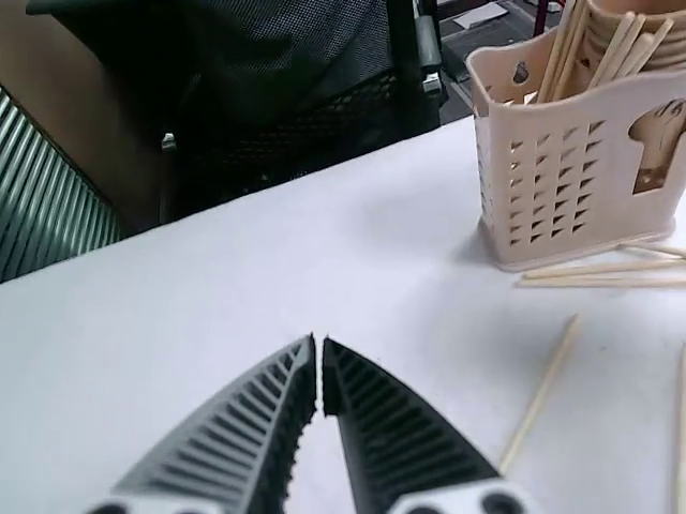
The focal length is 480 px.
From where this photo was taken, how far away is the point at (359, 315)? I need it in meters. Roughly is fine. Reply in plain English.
The distance from the camera to the point at (359, 315) is 0.41 m.
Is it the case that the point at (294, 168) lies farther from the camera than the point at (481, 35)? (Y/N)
N
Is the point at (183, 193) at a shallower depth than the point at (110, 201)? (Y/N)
Y
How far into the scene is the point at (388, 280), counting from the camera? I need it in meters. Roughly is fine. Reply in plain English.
Measured from the camera, the point at (388, 280) is 0.42 m away.
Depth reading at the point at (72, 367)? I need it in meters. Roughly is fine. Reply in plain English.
The range from the camera to the point at (72, 367) is 0.46 m.
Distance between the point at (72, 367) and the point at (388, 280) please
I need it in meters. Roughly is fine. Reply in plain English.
The actual distance between the point at (72, 367) and the point at (388, 280) is close to 0.31 m.
